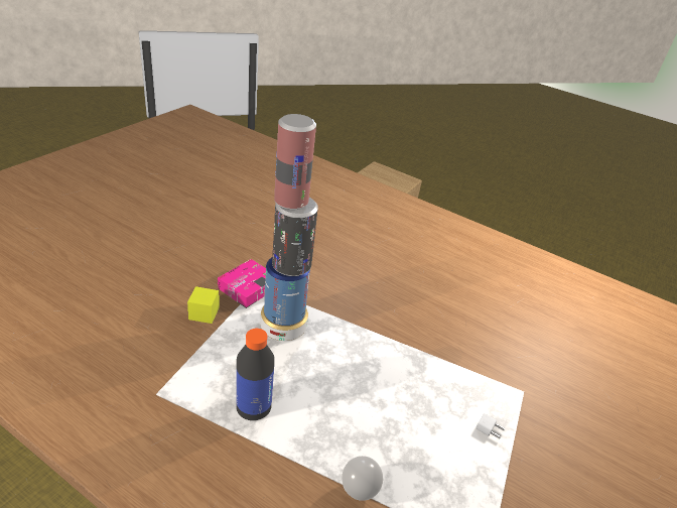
Find out if the spot at pixel (232, 35) is farther than 130 inches from the camera
(yes/no)
Answer: no
At what distance from the camera does the charger seen at (488, 425) appear in inches? Number only.
Answer: 34
i need the depth for the spot at pixel (161, 206)
Measure in inches. Number only.
Answer: 50
Tell me if the ball seen at (362, 478) is farther away than the block seen at (202, 304). (yes/no)
Answer: no
Estimate how far from the lens the can seen at (285, 296) is. Measure in inches. Number only.
Answer: 36
I want to know how far the spot at pixel (252, 268) is from the camera. Measure in inches. Number only.
Answer: 42
